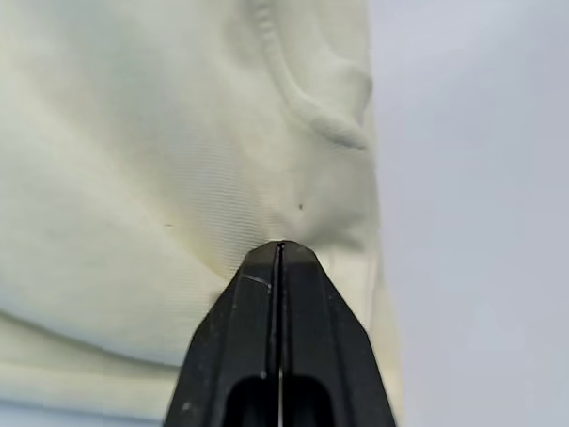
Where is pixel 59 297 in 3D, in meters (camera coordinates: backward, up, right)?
(-0.077, -0.023, -0.062)

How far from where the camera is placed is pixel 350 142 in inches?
4.19

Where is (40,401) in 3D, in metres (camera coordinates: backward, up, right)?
(-0.077, -0.053, -0.069)

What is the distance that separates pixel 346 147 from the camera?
0.350 ft

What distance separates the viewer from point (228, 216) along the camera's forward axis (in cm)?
8.7

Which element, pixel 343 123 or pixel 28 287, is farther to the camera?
pixel 343 123

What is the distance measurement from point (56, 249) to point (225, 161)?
0.05 m

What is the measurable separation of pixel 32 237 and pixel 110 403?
5.0 centimetres

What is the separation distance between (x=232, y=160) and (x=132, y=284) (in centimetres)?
4.7

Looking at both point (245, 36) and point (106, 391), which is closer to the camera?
point (106, 391)

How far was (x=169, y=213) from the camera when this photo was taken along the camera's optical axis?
8.6cm

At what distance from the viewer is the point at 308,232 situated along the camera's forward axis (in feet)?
0.33

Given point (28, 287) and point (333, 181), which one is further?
point (333, 181)

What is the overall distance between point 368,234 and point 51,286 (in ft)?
0.32

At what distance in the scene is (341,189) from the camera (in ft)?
0.34

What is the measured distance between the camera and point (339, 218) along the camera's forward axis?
101 millimetres

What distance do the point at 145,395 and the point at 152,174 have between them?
63mm

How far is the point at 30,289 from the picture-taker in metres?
0.08

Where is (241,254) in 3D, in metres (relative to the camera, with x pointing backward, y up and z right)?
(-0.086, -0.013, -0.013)

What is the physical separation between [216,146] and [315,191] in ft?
0.12

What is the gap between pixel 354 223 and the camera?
0.331ft
